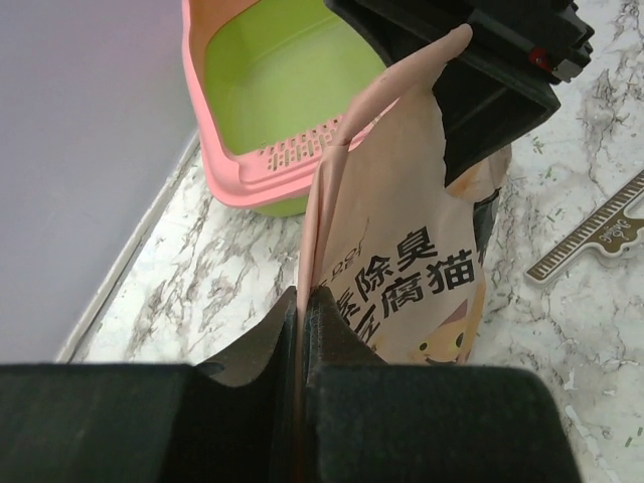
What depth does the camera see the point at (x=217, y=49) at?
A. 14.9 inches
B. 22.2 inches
B
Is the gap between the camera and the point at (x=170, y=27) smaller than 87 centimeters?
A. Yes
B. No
A
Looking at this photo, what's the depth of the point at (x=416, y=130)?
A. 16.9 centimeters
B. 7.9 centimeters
A
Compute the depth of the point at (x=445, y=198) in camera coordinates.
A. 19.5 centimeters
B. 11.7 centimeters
A
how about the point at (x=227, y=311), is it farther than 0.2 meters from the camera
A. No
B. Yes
B
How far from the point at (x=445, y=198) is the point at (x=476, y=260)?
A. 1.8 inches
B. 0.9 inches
A
